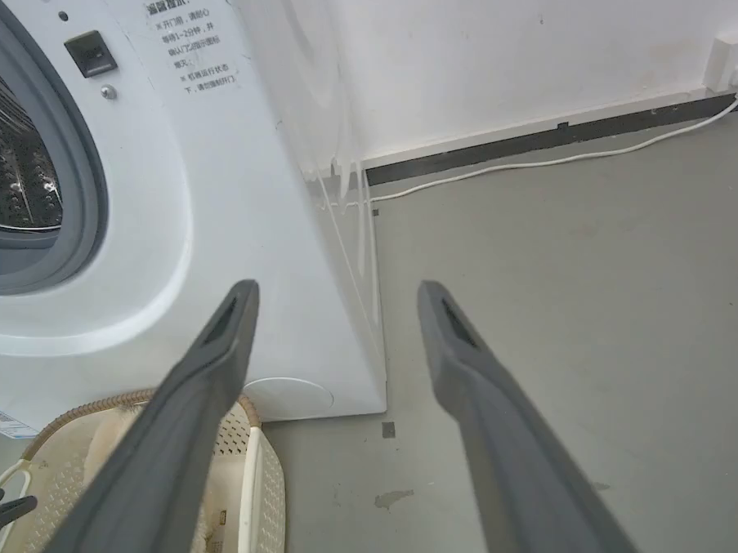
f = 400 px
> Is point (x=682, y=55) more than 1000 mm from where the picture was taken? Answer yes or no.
no
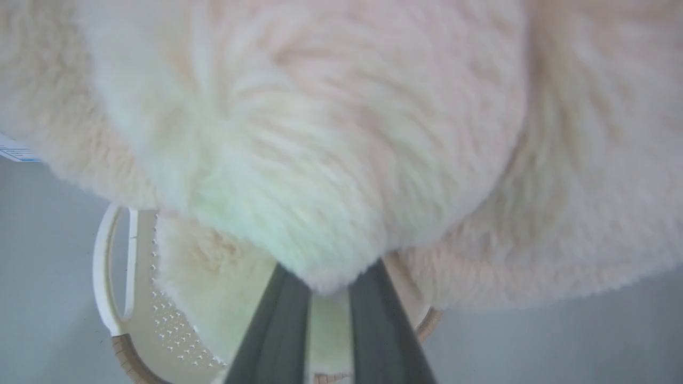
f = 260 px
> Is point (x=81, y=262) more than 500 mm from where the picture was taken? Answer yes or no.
no
